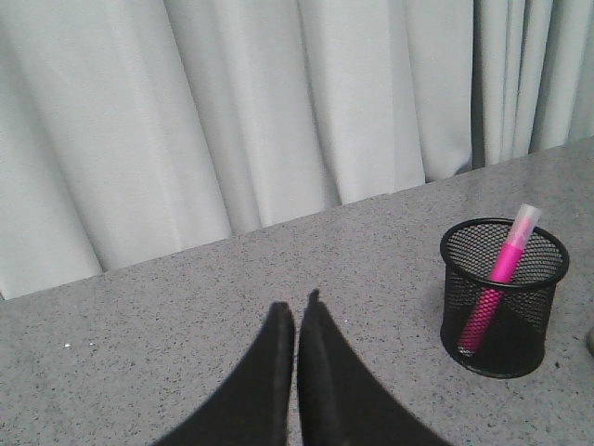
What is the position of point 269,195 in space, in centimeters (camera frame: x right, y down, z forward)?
(-3.6, -1.2, 58.2)

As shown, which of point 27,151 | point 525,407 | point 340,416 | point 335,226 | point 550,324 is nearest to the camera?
point 340,416

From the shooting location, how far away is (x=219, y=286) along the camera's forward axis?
0.504 metres

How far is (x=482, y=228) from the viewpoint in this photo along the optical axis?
0.385 meters

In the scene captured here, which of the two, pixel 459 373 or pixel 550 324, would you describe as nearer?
pixel 459 373

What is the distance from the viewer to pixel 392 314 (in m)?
0.438

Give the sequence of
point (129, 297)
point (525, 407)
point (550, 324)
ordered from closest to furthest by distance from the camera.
point (525, 407) → point (550, 324) → point (129, 297)

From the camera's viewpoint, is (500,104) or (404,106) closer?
(404,106)

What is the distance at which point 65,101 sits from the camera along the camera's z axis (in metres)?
0.485

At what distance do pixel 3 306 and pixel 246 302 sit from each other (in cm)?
27.7

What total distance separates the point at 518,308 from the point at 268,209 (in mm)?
335

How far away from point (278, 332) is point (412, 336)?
0.347 meters

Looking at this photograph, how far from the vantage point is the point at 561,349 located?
382 mm

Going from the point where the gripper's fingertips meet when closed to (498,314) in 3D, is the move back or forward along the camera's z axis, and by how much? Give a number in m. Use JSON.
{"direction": "forward", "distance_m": 0.219}

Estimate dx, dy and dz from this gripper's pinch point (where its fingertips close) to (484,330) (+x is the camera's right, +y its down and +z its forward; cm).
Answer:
(14.2, 6.2, 23.3)

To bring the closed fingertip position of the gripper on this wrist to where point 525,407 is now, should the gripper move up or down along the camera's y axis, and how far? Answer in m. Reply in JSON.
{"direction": "down", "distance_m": 0.117}

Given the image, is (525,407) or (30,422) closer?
(525,407)

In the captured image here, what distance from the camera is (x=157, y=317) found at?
1.545 ft

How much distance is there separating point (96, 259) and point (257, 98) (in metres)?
0.274

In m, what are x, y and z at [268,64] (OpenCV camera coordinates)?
(-0.032, -0.154, 0.506)

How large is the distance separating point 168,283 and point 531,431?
37.1cm

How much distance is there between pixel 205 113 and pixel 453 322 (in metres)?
0.347

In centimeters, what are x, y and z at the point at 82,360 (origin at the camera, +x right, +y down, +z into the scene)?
(-20.1, 14.5, 43.0)

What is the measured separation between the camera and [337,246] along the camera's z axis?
0.544m

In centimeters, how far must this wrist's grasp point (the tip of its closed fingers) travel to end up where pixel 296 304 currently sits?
35.6

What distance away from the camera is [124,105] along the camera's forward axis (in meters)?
0.490

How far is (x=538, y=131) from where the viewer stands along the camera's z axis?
727 mm
